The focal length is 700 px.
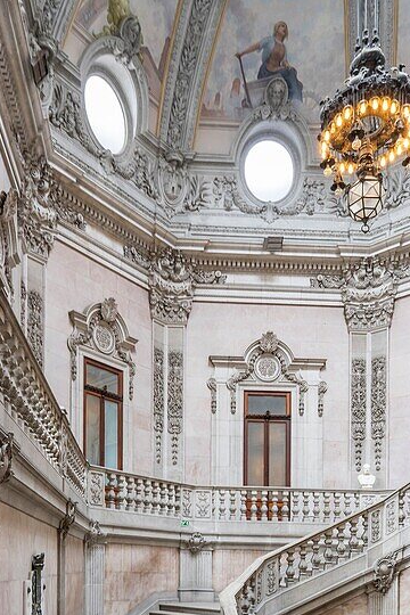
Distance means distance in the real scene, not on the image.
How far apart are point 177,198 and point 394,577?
10.6 meters

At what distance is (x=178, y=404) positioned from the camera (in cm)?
1605

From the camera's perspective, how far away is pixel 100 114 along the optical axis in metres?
16.2

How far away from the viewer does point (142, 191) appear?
16831mm

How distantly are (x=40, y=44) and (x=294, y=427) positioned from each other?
9.32 m

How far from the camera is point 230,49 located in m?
17.9

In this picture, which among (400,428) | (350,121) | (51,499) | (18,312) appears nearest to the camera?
(51,499)

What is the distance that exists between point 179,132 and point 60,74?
3707 mm

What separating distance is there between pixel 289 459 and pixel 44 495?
404 inches

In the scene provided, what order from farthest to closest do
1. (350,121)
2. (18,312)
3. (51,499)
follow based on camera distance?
(18,312) → (350,121) → (51,499)

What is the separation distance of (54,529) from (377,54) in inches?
285

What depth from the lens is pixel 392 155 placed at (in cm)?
985

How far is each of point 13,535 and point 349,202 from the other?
6.73 meters

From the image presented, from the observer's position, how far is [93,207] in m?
15.2

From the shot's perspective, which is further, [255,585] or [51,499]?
[255,585]

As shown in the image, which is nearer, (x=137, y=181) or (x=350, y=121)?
(x=350, y=121)

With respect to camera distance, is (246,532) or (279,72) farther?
(279,72)

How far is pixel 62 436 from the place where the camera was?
841cm

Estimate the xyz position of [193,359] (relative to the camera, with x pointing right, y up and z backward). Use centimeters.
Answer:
(-27, -126, -1643)

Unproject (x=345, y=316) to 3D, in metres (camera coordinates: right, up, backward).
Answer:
(3.38, -0.23, -16.58)

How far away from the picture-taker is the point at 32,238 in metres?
13.5

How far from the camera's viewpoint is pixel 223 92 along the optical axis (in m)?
18.1

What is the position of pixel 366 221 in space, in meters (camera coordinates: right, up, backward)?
(2.29, 1.19, -9.95)
